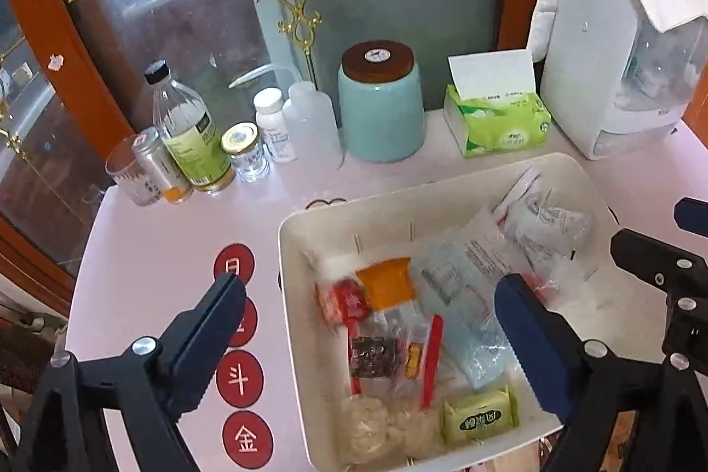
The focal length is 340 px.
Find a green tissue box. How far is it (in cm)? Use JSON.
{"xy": [497, 121], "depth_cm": 39.8}
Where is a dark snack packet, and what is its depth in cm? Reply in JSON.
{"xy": [371, 356], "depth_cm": 27.1}
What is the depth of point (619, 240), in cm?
12.2
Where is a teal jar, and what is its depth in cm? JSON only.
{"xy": [381, 104], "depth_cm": 37.7}
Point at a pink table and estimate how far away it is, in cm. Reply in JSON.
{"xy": [160, 253], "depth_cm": 39.0}
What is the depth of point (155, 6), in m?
0.320
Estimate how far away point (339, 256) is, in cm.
35.9
